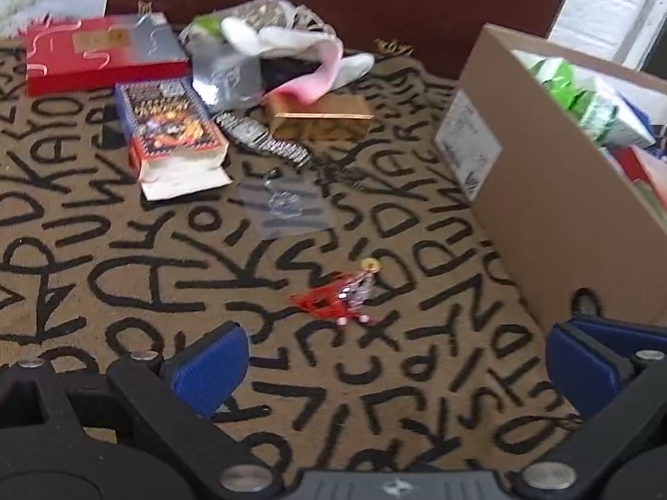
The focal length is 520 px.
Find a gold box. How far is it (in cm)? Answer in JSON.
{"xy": [336, 117], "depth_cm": 39.6}
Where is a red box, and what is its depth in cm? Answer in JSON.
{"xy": [83, 54], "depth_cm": 34.8}
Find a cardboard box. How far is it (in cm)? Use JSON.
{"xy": [563, 220], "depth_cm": 31.4}
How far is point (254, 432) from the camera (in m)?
0.211
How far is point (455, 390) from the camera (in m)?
0.267
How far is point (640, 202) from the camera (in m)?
0.259
